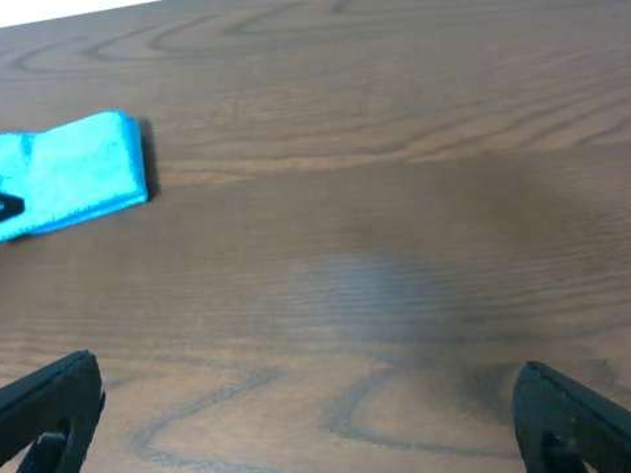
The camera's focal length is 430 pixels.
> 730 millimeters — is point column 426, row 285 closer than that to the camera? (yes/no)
yes
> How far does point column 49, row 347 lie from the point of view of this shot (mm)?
336 millimeters
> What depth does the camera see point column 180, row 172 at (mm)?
413 millimeters
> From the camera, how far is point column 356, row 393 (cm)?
28.6 centimeters
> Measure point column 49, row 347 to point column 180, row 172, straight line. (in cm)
18.9 centimeters
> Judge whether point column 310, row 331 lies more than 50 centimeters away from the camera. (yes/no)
no
